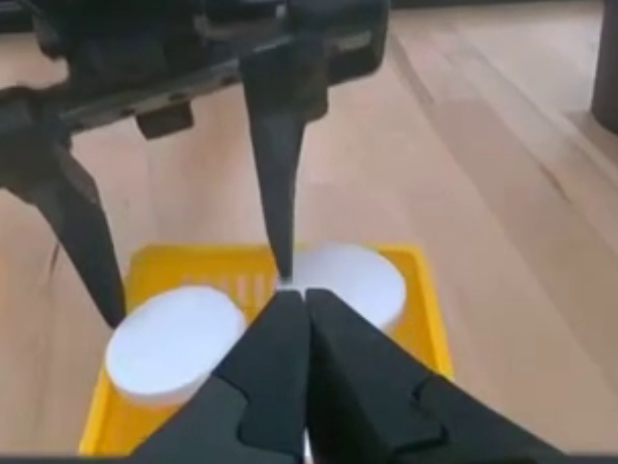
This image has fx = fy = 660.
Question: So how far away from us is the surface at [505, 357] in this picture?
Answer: 0.301 m

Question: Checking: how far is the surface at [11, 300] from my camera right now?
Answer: 0.303 m

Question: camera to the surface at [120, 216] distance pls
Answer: 0.357 m

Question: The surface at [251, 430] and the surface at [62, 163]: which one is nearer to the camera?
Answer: The surface at [251, 430]

